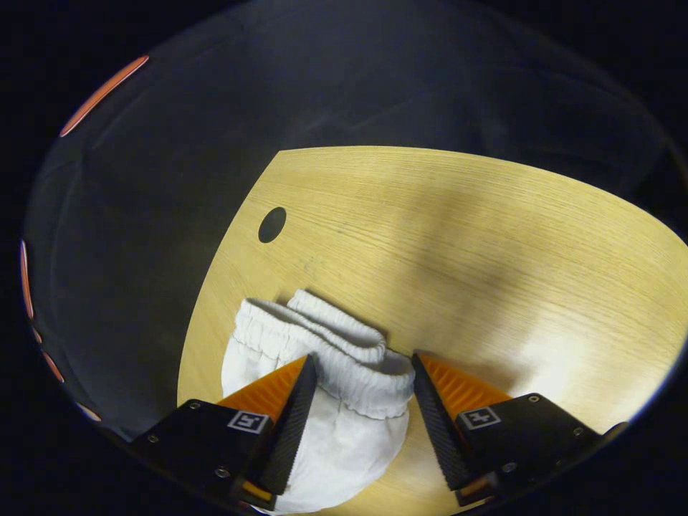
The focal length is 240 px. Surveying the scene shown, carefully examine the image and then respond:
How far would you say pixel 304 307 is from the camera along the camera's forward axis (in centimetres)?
19.7

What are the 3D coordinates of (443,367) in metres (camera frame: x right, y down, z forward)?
(0.056, 0.071, 0.109)

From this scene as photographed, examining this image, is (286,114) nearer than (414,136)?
Yes

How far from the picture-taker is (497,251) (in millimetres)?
156

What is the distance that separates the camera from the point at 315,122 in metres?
0.408

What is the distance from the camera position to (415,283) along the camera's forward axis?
0.607 feet

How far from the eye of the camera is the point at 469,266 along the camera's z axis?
0.542 feet

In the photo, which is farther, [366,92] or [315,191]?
[366,92]

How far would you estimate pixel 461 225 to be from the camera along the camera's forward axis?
18.2 cm

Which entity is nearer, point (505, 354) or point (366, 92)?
point (505, 354)

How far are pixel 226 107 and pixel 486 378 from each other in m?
0.500

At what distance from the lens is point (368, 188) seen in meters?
0.259

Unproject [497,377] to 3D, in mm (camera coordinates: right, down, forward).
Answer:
(110, 98, 118)

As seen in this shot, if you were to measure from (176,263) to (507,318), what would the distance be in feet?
1.562

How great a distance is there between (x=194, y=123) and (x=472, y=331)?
455 millimetres

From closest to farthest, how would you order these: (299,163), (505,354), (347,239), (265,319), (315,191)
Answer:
(505,354), (265,319), (347,239), (315,191), (299,163)

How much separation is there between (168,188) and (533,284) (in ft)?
1.531

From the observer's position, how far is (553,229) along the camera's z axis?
131mm

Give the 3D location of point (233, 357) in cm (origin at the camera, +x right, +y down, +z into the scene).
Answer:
(-10.2, 10.0, 17.3)

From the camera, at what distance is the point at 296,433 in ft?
0.251

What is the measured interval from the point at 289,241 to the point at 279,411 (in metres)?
0.242

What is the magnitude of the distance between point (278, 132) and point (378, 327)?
0.414m

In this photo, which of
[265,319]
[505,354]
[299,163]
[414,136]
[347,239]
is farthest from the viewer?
[414,136]
